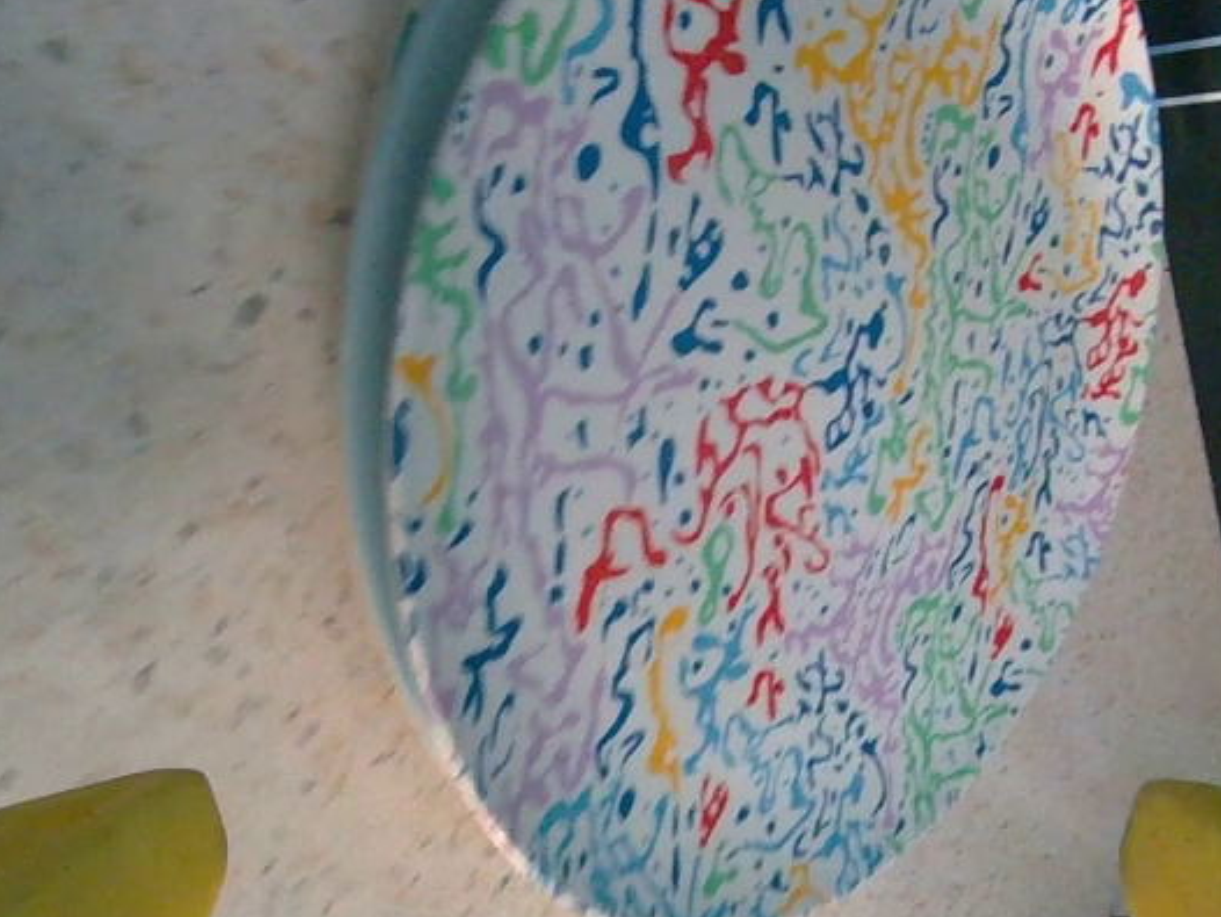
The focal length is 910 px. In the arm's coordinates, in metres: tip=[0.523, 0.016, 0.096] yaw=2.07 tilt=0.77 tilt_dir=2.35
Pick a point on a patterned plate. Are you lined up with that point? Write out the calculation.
Patterned plate: at (776, 314)
Where the gripper would land if it went straight down: (395, 640)
Offset right in the image ≈ 0.086 m
Offset up in the image ≈ 0.043 m
Image right, in the arm's axes = (cos(yaw), sin(yaw)) = (cos(2.07), sin(2.07)) = (-0.479, 0.878)
Image up, in the arm's axes = (-sin(yaw), cos(yaw)) = (-0.878, -0.479)
Move = offset right × image right + offset up × image up = 0.086 × (-0.479, 0.878) + 0.043 × (-0.878, -0.479) = (-0.079, 0.055) m
Goal = tip + move = (0.523, 0.016) + (-0.079, 0.055) = (0.444, 0.071) m
Length of the move = √((-0.079)² + 0.055²) = 0.096 m
Lined up (within 0.02 m)? 0.096 ≥ 0.02, so no
